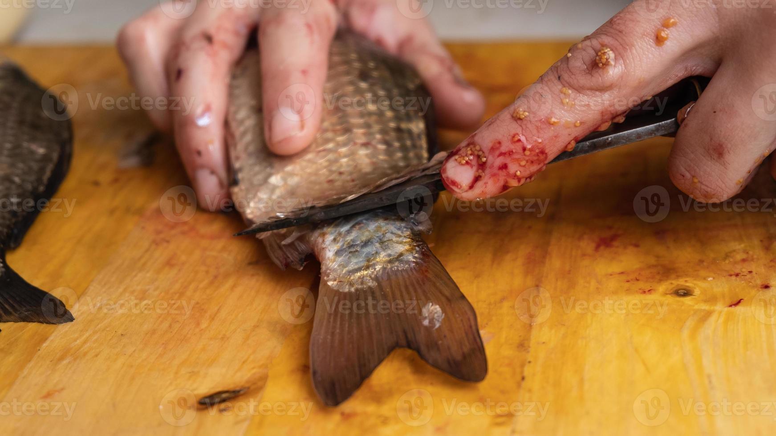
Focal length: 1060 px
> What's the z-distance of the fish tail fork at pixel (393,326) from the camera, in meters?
0.296 meters
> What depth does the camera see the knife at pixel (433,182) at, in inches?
12.8 inches
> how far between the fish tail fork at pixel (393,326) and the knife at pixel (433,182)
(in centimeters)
5.2 centimeters
